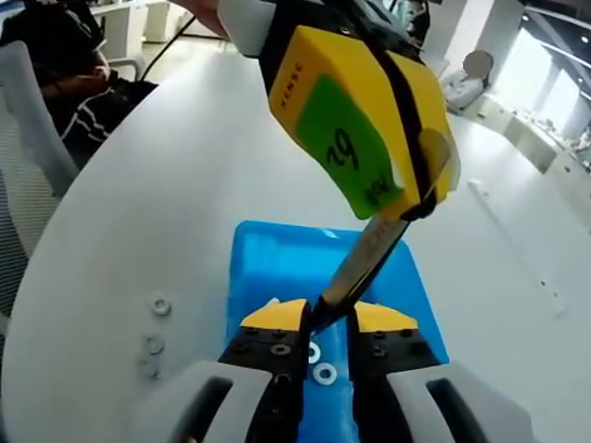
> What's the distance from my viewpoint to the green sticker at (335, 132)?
5.6 cm
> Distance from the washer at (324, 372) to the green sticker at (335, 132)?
15.2 cm
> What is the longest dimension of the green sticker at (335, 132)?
2.9 cm
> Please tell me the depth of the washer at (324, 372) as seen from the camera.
13.7 cm
